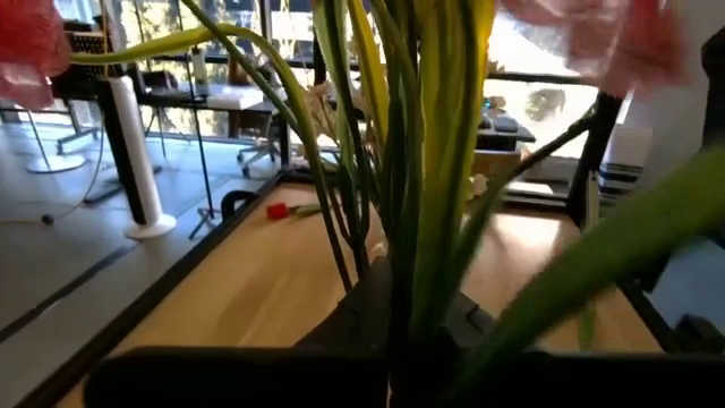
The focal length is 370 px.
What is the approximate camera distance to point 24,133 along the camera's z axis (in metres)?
3.725

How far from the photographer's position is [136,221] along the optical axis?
2.371 m

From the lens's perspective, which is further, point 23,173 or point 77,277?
point 23,173

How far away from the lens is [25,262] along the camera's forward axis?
2.023 m

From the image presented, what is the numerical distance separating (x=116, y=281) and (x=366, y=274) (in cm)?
227.1

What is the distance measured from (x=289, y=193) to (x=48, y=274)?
1.860 metres

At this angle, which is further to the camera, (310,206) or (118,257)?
(118,257)

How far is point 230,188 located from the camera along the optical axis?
3025mm

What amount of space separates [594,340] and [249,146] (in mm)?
3582

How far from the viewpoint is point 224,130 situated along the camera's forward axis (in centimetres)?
365.1

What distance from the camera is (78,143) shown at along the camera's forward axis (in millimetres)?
3647

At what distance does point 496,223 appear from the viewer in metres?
0.808

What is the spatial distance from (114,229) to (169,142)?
1590mm

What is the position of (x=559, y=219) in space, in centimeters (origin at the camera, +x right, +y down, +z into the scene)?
(44.7, 2.7, 84.5)

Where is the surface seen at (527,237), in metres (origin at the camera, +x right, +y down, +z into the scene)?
(0.336, 0.062, 0.763)

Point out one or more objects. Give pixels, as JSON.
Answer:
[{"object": "blossoms", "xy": [612, 40]}]

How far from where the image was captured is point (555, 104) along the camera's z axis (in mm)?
3421

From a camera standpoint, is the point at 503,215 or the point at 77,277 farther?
the point at 77,277
